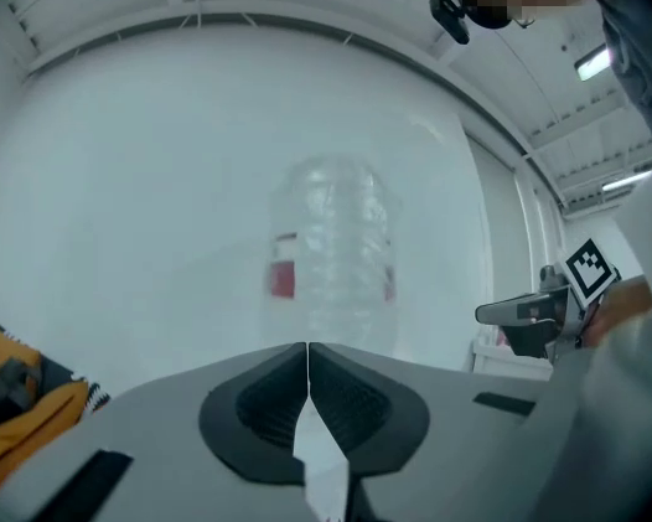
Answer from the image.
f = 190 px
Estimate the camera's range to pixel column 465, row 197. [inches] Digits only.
32.7
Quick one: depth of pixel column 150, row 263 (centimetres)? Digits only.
39.7
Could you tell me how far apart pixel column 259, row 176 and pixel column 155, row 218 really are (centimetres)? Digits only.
34.2
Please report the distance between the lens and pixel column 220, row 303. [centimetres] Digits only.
45.7
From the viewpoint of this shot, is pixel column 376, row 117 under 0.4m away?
No
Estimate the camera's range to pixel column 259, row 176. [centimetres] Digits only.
52.3
